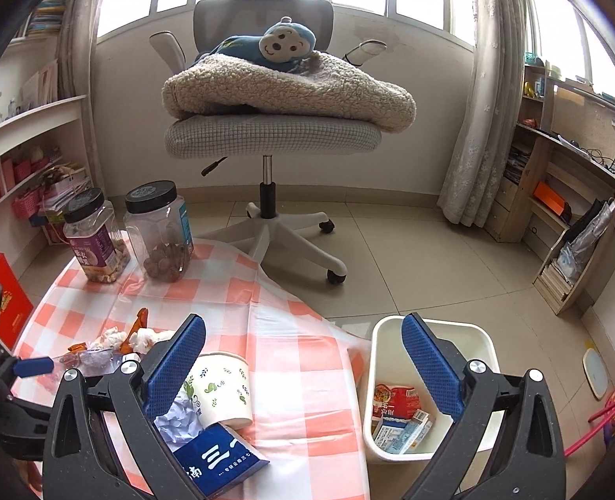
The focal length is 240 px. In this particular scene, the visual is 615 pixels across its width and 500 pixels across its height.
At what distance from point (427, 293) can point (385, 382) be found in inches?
17.44

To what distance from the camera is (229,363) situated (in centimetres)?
23.6

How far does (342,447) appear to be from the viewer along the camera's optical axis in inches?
7.79

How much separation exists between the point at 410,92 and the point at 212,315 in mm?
1306

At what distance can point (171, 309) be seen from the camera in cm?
33.2

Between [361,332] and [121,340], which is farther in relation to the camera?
[361,332]

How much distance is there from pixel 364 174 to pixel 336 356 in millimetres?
1119

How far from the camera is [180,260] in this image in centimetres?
38.7

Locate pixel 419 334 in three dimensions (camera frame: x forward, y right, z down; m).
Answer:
(0.091, 0.048, 0.036)

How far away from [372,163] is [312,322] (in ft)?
3.535

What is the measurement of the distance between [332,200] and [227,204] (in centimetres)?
56.3

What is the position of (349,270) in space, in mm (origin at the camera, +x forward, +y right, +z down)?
(849, 149, 72)

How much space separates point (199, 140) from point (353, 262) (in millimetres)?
677

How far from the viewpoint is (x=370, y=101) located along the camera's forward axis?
411 mm

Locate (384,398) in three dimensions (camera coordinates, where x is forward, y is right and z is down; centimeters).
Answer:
(42.9, 16.4, 31.6)

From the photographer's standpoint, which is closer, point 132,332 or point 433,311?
point 132,332

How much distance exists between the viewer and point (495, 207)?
3.607 feet

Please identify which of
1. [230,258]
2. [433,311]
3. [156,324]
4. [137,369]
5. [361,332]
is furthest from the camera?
[433,311]

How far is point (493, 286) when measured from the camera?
0.814m

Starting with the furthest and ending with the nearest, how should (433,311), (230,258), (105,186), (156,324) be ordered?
(105,186) → (433,311) → (230,258) → (156,324)

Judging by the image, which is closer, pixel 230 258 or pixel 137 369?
pixel 137 369

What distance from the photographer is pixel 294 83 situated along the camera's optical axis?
1.188ft

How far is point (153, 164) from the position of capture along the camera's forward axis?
1.038 meters
